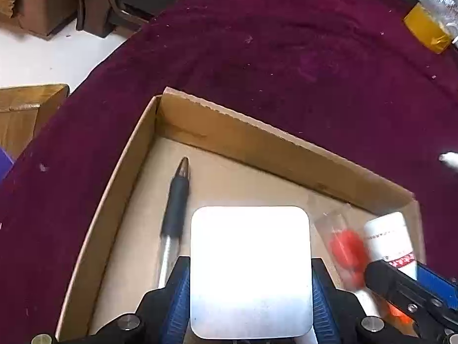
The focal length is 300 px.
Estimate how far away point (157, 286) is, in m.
0.153
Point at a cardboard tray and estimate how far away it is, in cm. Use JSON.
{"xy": [283, 141], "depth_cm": 18.6}
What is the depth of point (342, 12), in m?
0.387
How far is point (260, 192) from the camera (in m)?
0.205
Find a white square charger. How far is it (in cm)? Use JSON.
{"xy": [251, 272], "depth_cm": 10.1}
